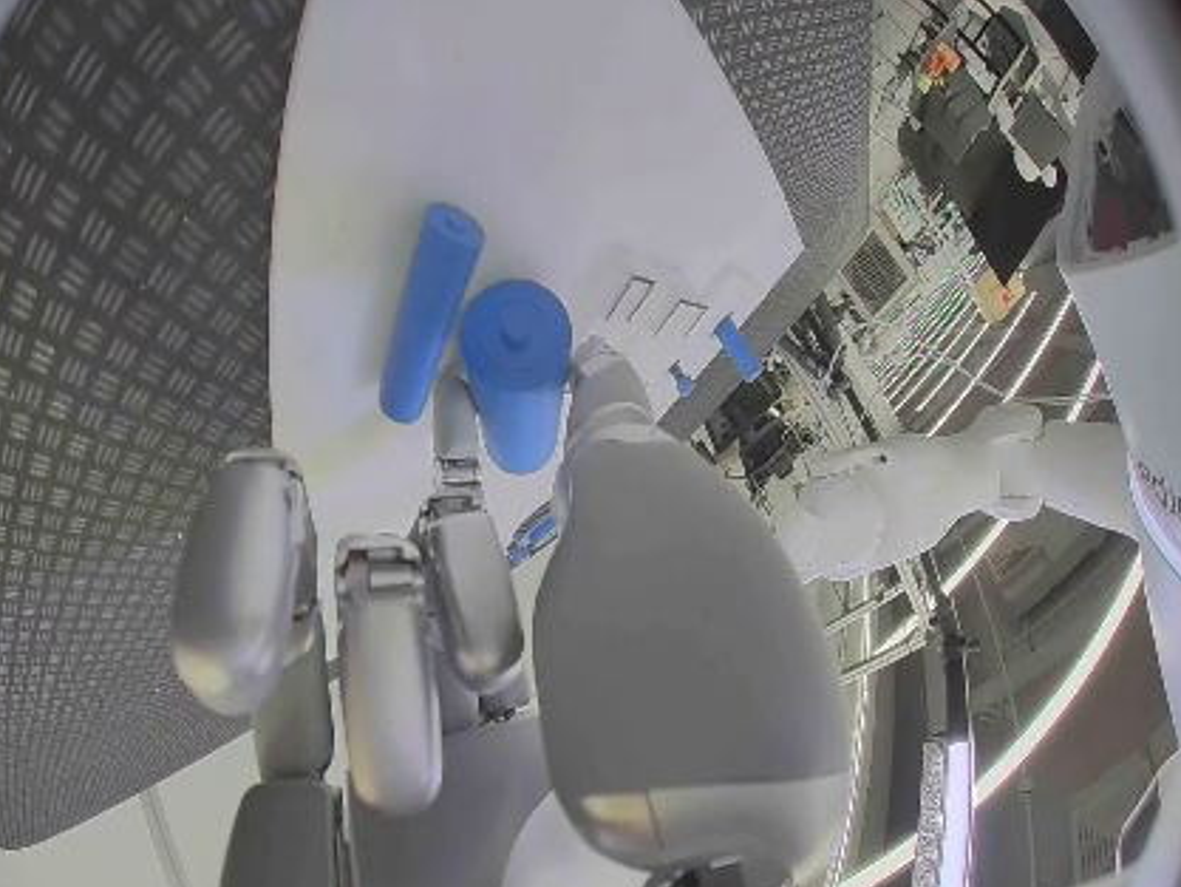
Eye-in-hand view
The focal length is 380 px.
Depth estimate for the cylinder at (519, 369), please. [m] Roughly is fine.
0.11 m
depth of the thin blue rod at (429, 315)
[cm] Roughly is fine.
8 cm
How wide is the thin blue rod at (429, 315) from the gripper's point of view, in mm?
13 mm
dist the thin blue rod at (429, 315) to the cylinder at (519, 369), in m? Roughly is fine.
0.03 m
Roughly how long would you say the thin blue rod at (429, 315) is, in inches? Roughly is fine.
2 in
